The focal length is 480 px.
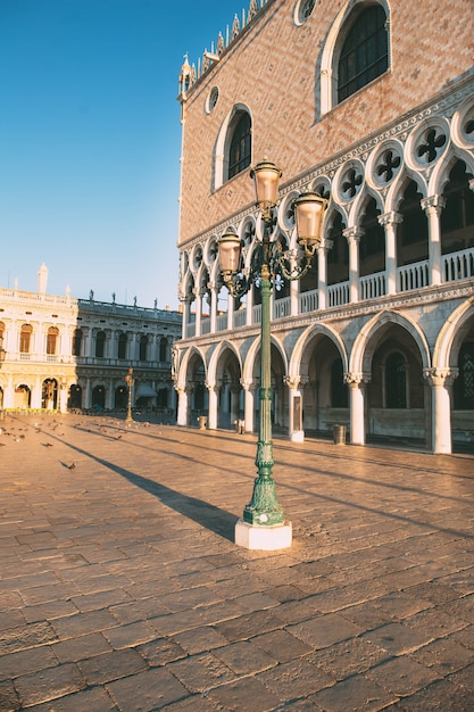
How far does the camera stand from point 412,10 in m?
13.9

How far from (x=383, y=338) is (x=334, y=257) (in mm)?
5861

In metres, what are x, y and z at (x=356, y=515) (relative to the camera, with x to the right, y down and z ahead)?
(1.51, 2.03, 6.12)

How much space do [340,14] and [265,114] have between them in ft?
14.8

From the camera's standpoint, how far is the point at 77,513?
616 centimetres

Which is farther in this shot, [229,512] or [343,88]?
[343,88]

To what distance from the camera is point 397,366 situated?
18.8 metres

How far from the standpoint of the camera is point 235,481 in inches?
341

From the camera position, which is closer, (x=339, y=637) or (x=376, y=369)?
(x=339, y=637)

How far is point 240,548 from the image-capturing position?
477 centimetres

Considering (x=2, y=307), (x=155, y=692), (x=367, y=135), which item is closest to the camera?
(x=155, y=692)

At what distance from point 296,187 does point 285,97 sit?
13.2 feet

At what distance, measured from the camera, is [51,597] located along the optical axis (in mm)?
3582

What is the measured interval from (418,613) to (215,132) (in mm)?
24496

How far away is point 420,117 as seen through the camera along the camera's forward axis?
13430mm

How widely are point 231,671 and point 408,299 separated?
12.2 metres

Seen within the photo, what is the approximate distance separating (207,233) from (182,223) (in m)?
3.24

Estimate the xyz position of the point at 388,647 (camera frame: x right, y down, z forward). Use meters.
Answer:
(0.91, 1.75, 2.90)

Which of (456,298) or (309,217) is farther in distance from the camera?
(456,298)

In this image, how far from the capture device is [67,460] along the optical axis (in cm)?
1170

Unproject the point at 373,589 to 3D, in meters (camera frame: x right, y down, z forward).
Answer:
(1.06, 1.82, 3.77)

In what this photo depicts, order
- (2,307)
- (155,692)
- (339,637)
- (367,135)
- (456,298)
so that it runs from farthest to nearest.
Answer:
(2,307), (367,135), (456,298), (339,637), (155,692)

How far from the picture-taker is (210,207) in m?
23.6
